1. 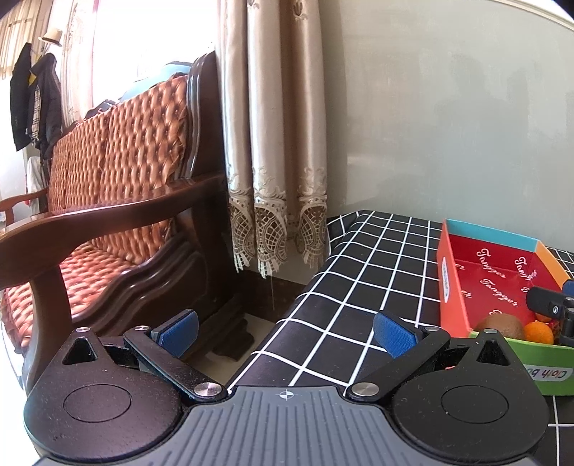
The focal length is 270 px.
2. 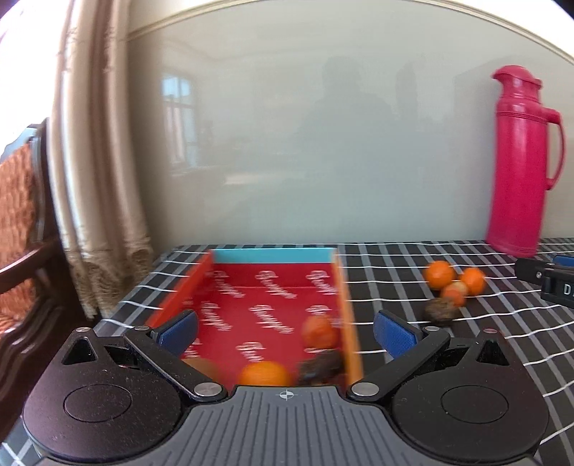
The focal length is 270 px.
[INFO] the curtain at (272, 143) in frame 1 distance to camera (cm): 47.8
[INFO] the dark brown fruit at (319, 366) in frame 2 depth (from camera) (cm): 18.2
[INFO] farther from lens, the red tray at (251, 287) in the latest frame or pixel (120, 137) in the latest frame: pixel (120, 137) in the latest frame
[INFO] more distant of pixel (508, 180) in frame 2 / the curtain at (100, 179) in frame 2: curtain at (100, 179) in frame 2
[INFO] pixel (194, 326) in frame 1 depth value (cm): 12.2
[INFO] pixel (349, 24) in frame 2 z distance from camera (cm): 38.6
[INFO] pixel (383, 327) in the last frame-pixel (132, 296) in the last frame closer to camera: pixel (383, 327) in the last frame
